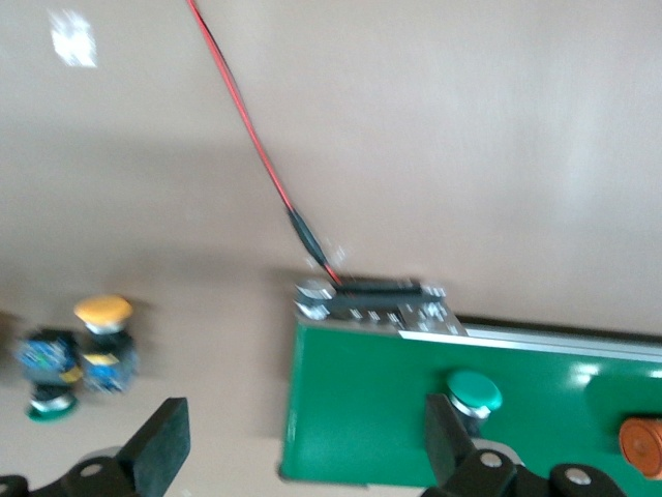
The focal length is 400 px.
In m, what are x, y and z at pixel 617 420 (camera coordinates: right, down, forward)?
(0.243, 0.144, 0.341)

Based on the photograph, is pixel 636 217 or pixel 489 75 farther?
pixel 636 217

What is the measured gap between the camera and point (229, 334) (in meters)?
0.376

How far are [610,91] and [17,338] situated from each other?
0.563m

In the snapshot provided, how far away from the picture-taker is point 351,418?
0.329 meters

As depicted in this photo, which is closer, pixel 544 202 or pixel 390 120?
pixel 390 120

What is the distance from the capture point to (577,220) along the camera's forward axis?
0.357m

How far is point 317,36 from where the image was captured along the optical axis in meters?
0.302

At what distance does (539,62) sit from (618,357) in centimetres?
24.6

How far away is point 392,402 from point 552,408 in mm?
137

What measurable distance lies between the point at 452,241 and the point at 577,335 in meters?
0.168

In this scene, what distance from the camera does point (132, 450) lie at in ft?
0.375

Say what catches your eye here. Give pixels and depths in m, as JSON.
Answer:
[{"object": "yellow-capped button", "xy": [102, 311], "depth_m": 0.337}]

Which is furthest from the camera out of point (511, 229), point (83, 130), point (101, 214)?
point (511, 229)

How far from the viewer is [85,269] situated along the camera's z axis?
1.149 feet

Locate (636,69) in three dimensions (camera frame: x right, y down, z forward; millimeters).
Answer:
(243, -147, 320)

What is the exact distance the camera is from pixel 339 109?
31.9cm

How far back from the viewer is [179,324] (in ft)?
1.216
